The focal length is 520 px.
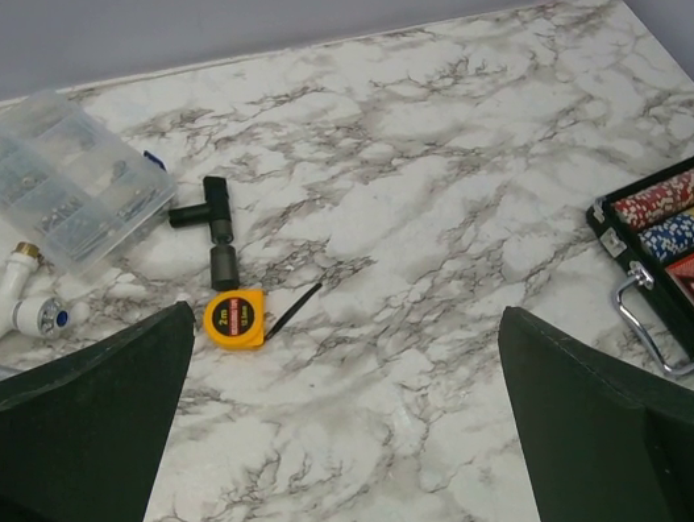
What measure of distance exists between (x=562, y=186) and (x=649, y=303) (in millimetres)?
168

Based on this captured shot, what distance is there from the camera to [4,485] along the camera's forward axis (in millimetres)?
76

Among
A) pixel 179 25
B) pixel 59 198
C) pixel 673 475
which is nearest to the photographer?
pixel 673 475

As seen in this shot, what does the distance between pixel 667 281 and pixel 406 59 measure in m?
0.426

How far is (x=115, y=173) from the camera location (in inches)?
21.05

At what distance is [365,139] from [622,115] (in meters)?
0.358

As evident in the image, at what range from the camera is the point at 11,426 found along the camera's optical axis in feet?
0.254

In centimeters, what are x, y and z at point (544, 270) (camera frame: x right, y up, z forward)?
(21.9, -1.1, 56.2)

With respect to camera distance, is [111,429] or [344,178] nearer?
[111,429]

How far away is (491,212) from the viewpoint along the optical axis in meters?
0.592

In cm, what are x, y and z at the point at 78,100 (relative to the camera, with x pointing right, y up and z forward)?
(-32.2, 19.2, 62.4)

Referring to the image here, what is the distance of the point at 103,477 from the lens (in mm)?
104

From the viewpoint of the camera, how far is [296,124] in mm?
631

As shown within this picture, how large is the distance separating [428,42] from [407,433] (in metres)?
0.525

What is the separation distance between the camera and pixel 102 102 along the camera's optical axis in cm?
62.5

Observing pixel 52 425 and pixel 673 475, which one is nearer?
pixel 673 475

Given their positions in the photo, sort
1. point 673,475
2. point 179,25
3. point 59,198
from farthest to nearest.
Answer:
point 179,25
point 59,198
point 673,475

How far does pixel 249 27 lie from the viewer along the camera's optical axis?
2.128ft

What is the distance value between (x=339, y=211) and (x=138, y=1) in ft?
1.050

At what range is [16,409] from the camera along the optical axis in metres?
0.079

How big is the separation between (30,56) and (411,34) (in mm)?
474

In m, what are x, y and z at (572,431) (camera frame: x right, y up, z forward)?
(0.043, -0.033, 0.097)

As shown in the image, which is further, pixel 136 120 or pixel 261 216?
pixel 136 120
